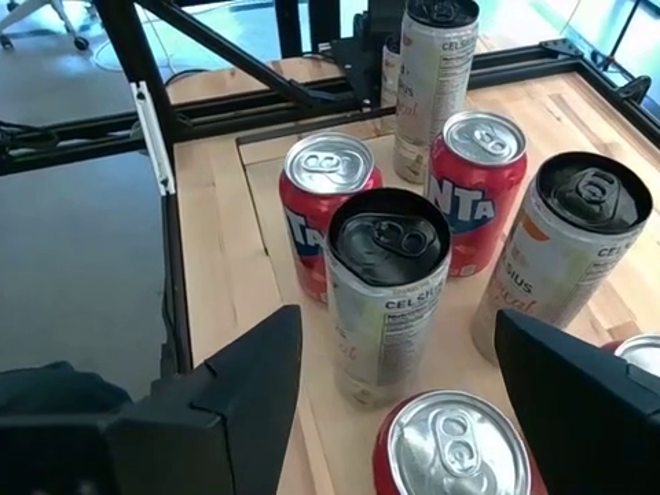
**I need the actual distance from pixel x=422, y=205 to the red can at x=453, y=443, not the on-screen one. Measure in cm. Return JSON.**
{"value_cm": 10.0}

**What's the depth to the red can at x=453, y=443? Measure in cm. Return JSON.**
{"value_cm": 17.0}

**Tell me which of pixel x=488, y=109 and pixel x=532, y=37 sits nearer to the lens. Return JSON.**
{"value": "pixel x=488, y=109"}

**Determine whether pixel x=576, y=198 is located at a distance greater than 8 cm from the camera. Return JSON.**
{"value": true}

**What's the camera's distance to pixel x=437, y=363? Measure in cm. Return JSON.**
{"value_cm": 31.8}

